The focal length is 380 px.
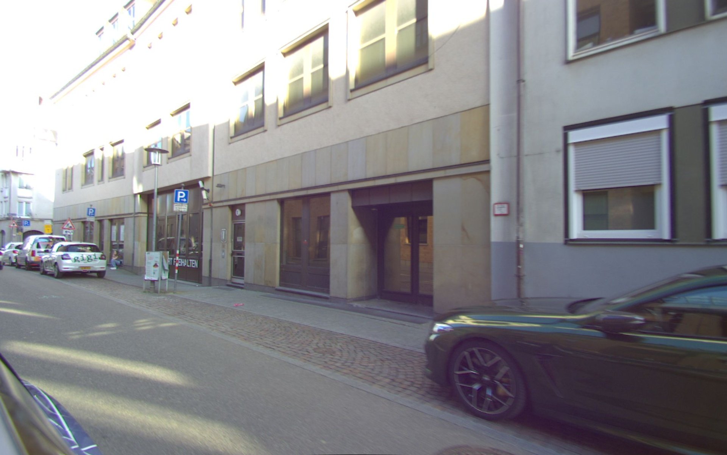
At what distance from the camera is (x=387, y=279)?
386 inches

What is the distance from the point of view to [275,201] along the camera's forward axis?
1116cm

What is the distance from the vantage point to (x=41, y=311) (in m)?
8.12

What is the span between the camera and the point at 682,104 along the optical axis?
15.8ft

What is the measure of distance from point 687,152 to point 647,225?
3.22 ft

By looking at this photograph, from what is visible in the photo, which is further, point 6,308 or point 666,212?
point 6,308

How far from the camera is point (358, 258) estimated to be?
9.21 m

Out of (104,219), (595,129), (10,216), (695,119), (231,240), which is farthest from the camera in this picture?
(10,216)

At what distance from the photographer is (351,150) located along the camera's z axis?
8.97 m

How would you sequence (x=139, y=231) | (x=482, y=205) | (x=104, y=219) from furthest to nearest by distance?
1. (x=104, y=219)
2. (x=139, y=231)
3. (x=482, y=205)

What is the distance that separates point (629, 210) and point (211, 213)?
12716 millimetres

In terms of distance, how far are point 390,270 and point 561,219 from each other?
490cm

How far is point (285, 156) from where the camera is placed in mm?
10889

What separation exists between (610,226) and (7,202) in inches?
1909

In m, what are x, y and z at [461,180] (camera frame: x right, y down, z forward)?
(1.90, -0.81, 6.94)

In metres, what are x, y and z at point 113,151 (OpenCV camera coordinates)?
(-14.59, -4.34, 22.52)

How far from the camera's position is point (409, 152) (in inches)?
306

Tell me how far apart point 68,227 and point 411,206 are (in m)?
26.6

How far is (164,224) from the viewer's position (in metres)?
18.1

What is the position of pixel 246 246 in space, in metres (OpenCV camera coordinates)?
(-3.61, 0.63, 12.23)

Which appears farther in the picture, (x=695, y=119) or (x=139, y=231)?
(x=139, y=231)

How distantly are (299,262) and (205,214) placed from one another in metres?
5.59

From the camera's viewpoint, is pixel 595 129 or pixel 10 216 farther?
pixel 10 216
